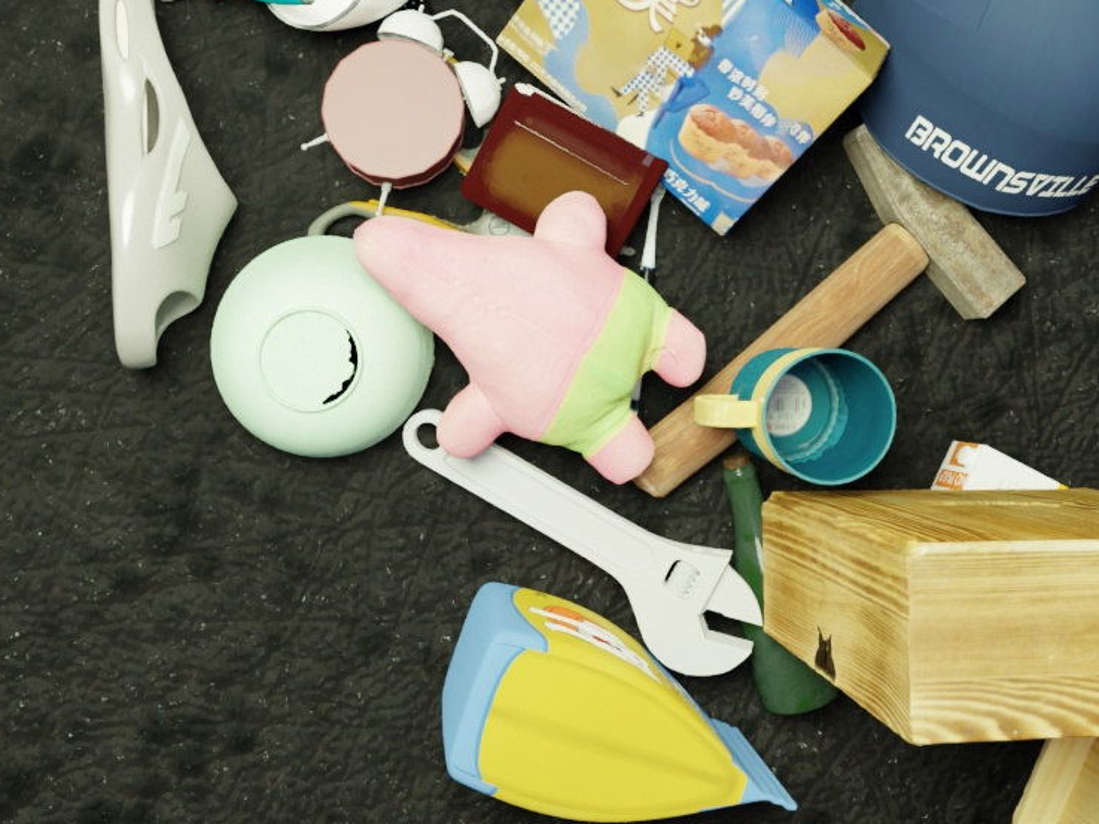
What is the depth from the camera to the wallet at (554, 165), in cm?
91.2
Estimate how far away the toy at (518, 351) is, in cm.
87.2
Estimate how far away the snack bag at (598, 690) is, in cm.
86.4
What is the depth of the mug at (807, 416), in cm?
87.3
